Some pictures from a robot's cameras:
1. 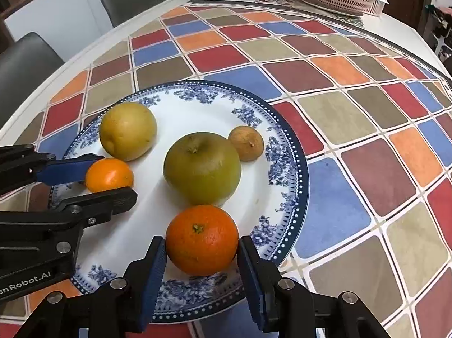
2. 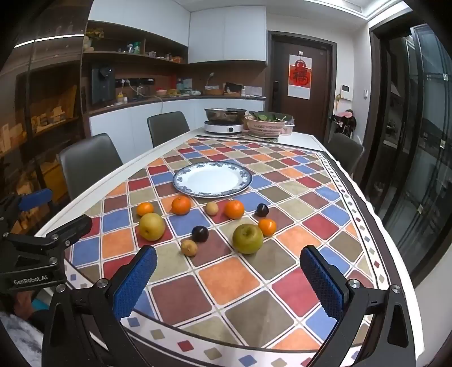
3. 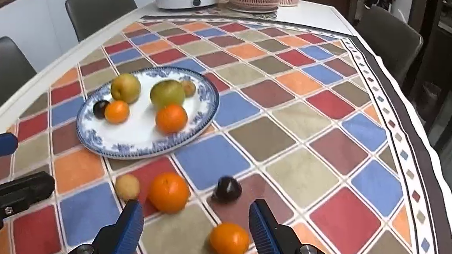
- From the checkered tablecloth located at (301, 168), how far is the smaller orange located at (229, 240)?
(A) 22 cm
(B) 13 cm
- (B)
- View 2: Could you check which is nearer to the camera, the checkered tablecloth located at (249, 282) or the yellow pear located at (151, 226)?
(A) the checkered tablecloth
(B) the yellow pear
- (A)
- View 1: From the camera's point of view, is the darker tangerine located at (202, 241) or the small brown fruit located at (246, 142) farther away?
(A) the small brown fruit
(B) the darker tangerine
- (A)
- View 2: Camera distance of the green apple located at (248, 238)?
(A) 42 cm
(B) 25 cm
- (B)
